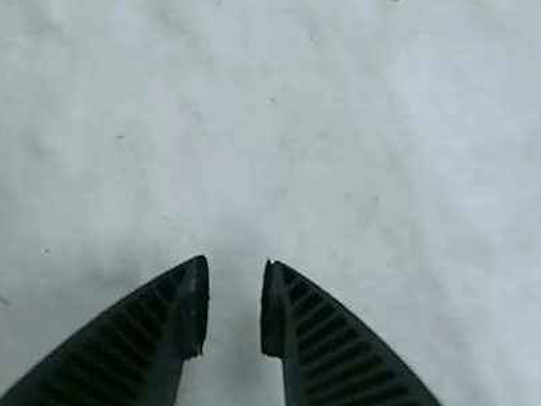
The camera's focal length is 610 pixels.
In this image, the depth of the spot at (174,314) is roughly twelve centimetres.
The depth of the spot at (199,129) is fifteen centimetres.
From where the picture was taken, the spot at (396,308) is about fifteen centimetres away.
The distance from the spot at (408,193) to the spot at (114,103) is eight centimetres.
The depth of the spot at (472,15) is sixteen centimetres.
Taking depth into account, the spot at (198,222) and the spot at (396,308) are five centimetres apart.
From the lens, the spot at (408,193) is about fifteen centimetres away.
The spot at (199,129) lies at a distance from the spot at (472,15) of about seven centimetres.
